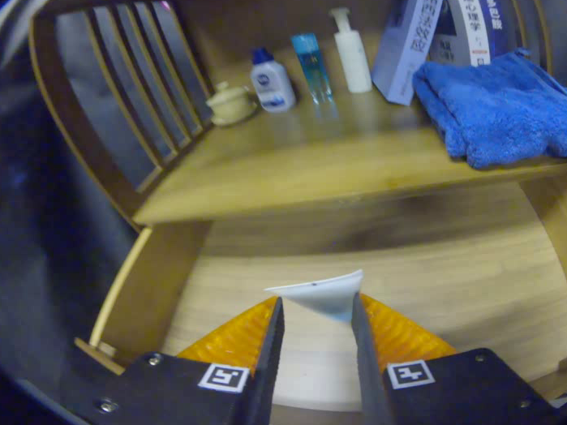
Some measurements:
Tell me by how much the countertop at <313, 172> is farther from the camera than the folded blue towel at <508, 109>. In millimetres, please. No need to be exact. roughly 117 mm
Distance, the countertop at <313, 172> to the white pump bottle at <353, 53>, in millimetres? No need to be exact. roughly 275 mm
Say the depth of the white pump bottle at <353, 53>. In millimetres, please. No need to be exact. roughly 342 mm
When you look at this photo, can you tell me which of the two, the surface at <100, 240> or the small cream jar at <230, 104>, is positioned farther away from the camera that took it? the surface at <100, 240>
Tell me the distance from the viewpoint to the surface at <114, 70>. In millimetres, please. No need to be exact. roughly 254 mm
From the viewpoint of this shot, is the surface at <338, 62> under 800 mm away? yes
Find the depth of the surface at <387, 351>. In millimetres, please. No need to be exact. roughly 82 mm
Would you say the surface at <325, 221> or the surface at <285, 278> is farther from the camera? the surface at <325, 221>
